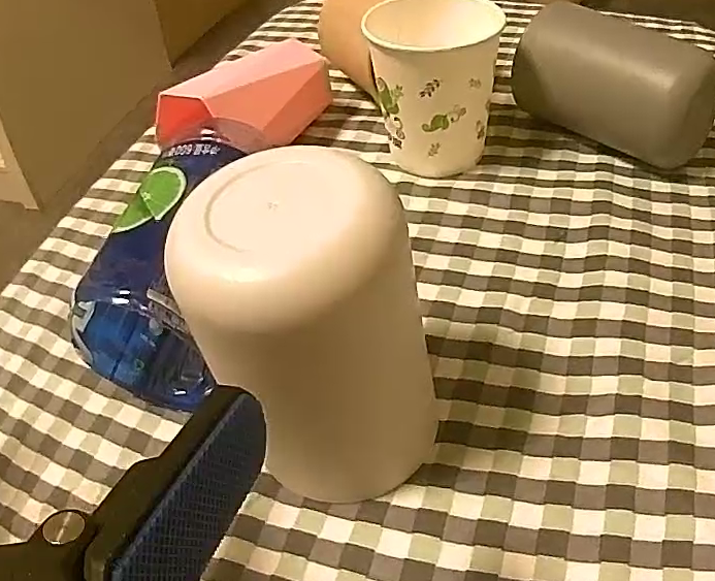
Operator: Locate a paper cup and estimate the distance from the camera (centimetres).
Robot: (434, 91), 29 centimetres
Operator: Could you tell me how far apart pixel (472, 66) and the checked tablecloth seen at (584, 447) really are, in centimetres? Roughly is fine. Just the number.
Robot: 18
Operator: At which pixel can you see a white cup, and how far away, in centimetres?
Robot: (305, 333), 16 centimetres
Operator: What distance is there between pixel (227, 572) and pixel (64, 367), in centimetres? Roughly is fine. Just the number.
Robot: 13
